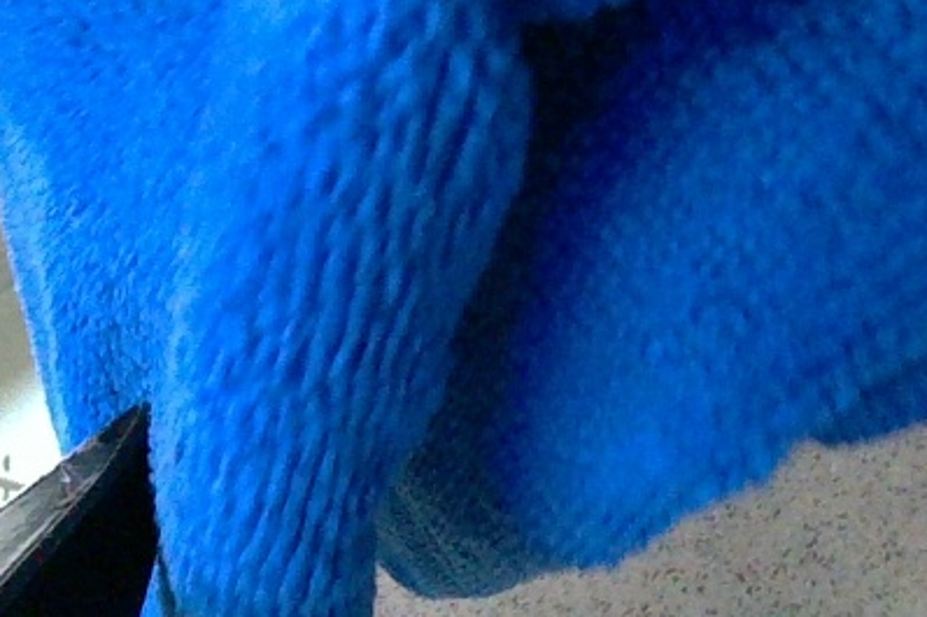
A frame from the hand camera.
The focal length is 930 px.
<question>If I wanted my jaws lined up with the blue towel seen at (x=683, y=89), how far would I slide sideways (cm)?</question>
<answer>0.8 centimeters right.</answer>
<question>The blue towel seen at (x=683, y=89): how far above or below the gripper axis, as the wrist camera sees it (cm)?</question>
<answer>4.7 centimeters up.</answer>
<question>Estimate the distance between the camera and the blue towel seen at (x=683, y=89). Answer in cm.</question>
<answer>6.2 centimeters.</answer>
